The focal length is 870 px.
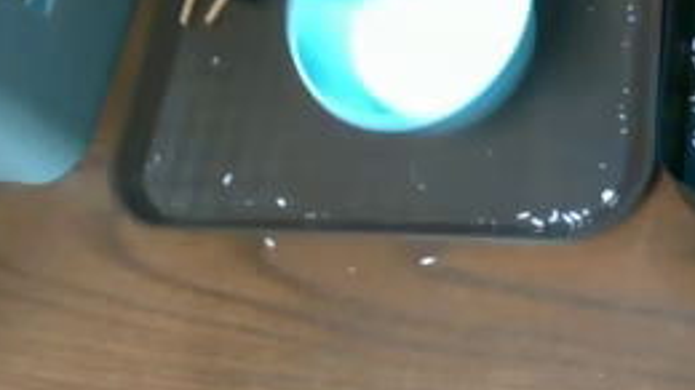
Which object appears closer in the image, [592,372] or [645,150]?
[592,372]

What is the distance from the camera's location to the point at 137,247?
19.39 inches

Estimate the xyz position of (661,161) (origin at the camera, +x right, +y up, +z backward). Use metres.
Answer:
(0.144, 0.015, -0.383)

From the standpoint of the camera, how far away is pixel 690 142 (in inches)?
15.47

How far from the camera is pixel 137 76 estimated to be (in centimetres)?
54.3

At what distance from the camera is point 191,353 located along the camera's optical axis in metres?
0.453

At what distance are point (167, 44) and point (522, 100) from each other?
0.229 meters

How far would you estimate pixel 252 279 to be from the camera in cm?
45.6

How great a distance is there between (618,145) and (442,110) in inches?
3.50

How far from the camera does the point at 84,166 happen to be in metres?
0.531

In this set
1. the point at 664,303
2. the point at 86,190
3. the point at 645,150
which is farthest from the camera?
the point at 86,190

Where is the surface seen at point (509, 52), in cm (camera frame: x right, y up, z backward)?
(7.3, 6.4, -38.6)

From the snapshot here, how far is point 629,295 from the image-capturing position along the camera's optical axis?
1.239 feet

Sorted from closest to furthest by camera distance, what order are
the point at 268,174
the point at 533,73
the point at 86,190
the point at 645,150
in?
the point at 645,150 < the point at 533,73 < the point at 268,174 < the point at 86,190

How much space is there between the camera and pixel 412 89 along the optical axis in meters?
0.401

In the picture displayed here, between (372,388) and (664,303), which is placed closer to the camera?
(664,303)

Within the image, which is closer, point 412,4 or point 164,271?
point 412,4

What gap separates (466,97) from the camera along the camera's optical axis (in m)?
0.390

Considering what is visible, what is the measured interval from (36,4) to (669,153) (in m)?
0.351

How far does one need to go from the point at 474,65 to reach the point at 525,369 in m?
0.140

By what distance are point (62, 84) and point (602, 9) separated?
12.02 inches

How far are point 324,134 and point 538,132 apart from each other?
0.117m

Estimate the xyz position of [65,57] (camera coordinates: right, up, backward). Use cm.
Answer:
(-16.0, 7.9, -52.2)
